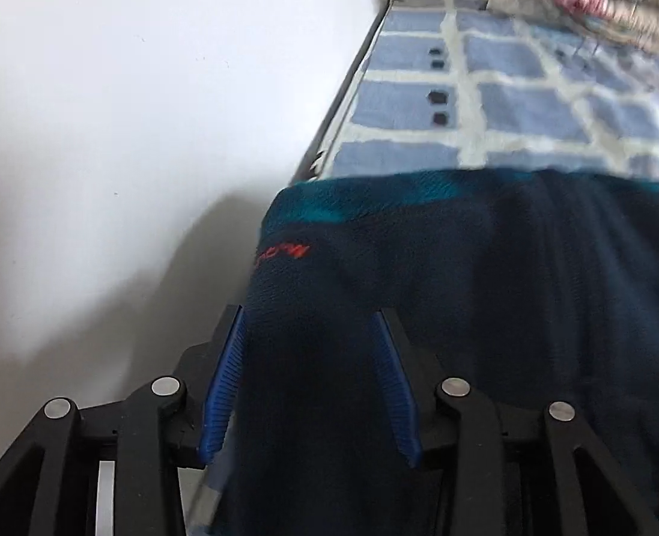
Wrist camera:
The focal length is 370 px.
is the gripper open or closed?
open
Compute the depth difference, the point at [241, 39] minus the point at [379, 322]. Measure in mm.
103 mm
From the camera, how far is the point at [42, 88]? Measure in mm.
90 mm
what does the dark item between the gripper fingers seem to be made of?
soft fabric, maybe fleece
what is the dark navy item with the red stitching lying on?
a blue and white patterned sheet
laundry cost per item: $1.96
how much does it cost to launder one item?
it costs $1.96 per item.
Does the camera see the white wall located at [94, 54] from a shorter distance than the blue checked bed sheet located at [515, 102]?
yes
